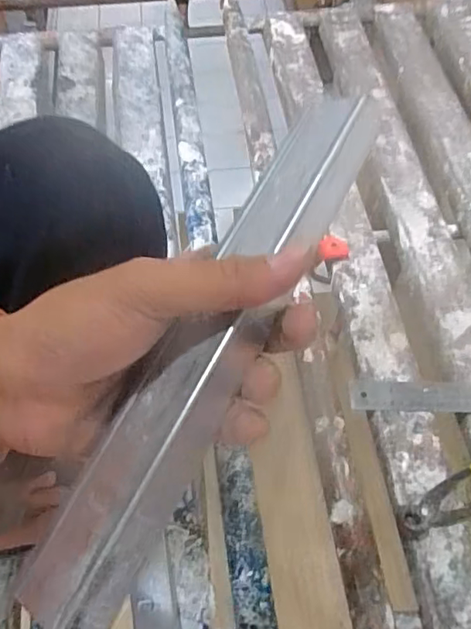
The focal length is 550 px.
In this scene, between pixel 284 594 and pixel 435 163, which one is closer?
pixel 435 163

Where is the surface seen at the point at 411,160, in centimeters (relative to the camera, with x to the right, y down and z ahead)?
(26.1, -22.7, 84.4)

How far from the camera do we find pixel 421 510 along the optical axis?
545mm

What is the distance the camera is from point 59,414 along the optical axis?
8.24 inches

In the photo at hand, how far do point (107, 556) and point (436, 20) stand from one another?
1.146 metres

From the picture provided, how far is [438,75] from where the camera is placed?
0.970 m

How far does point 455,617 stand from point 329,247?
43.8cm

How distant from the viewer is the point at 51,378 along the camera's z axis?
203mm

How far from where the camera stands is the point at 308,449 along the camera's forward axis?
223.6 cm

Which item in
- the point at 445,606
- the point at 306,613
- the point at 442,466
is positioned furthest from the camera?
the point at 306,613

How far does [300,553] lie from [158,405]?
2.158m

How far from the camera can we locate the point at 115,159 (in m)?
0.333

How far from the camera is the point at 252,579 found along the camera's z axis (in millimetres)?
527

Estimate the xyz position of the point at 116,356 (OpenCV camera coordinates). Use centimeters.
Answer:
(-4.4, 1.6, 20.0)

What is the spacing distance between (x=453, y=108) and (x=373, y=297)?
41.0 cm

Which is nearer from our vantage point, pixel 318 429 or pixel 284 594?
pixel 318 429

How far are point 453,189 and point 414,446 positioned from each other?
41.4 centimetres

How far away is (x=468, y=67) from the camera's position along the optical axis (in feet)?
3.204

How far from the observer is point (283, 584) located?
2117mm

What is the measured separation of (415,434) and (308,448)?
1.692 meters

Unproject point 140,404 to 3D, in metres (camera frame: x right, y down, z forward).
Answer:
(-0.037, 0.035, 0.207)

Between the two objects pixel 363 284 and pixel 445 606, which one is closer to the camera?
pixel 445 606

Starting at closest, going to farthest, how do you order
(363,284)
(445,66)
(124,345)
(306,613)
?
(124,345)
(363,284)
(445,66)
(306,613)
